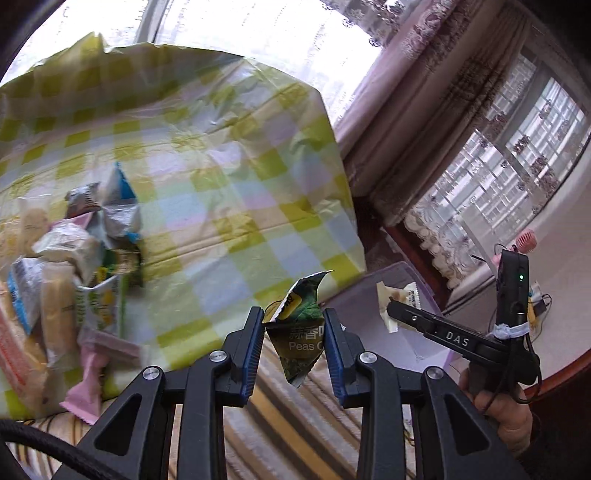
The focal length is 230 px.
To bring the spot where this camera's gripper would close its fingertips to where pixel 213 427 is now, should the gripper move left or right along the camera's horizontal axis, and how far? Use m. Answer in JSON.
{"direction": "left", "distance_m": 0.020}

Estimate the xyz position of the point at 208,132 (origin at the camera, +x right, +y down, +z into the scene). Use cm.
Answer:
(-16.3, -24.1, 37.8)

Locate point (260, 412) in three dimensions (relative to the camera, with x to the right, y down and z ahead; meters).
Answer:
(-0.021, 0.106, 0.126)

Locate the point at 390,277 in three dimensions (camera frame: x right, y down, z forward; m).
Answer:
(0.232, 0.051, 0.497)

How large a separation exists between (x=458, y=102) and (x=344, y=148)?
3.053 feet

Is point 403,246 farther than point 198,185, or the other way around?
point 403,246

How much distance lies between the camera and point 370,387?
0.06 metres

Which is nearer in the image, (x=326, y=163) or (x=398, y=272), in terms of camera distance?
(x=326, y=163)

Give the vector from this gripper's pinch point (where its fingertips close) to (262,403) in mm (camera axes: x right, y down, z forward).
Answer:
(-20, 68, 3)

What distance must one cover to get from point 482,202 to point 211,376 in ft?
6.30

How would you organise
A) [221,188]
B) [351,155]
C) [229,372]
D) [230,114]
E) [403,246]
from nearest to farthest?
1. [229,372]
2. [221,188]
3. [230,114]
4. [351,155]
5. [403,246]

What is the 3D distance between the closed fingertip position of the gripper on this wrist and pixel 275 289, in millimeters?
130

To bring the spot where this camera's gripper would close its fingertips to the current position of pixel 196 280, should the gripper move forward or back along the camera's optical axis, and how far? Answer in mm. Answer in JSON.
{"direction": "forward", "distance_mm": 94}

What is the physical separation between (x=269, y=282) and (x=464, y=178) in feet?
5.87

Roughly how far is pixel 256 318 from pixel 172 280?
150 mm

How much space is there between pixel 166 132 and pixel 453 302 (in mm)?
1313

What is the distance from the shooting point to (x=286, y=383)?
154 mm

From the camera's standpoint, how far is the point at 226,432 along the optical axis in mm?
108

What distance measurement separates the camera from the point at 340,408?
0.14 metres

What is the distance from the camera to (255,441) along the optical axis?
107 mm

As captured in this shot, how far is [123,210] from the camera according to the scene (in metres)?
0.18

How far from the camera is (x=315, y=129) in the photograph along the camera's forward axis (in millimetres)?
354

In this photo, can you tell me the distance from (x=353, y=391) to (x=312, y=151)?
37.1 cm

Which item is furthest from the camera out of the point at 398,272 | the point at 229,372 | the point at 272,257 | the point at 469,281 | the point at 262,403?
the point at 469,281

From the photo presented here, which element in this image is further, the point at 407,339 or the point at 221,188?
the point at 407,339

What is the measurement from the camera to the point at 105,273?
0.540ft

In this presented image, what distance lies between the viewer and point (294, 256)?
0.30 m
